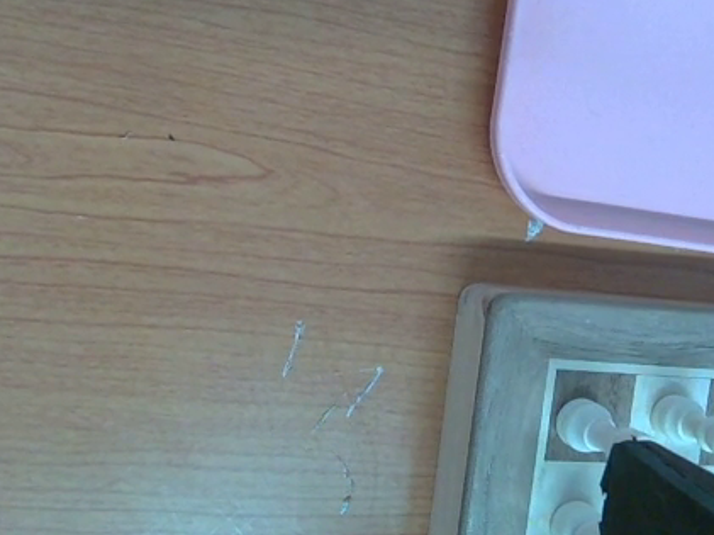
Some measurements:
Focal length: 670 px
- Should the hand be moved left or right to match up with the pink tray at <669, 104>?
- Confirmed: right.
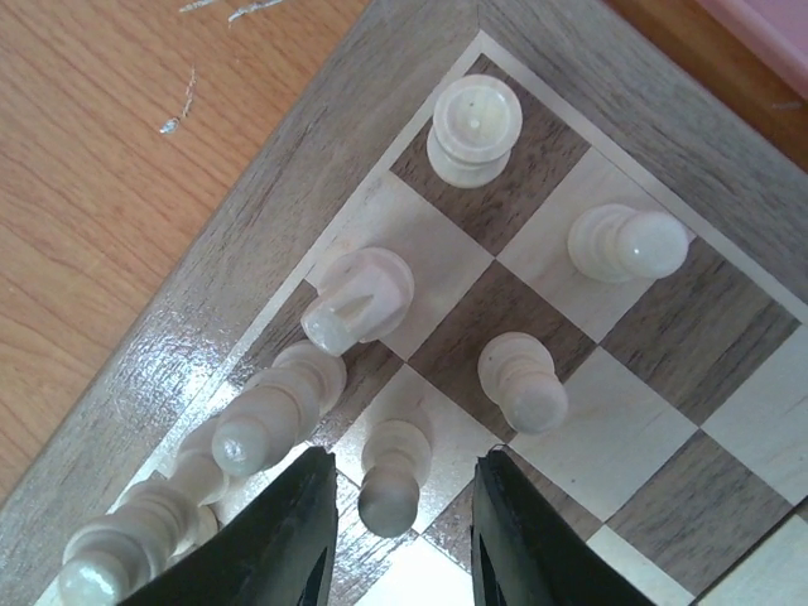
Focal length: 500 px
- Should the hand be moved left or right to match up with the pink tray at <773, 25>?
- Confirmed: right.
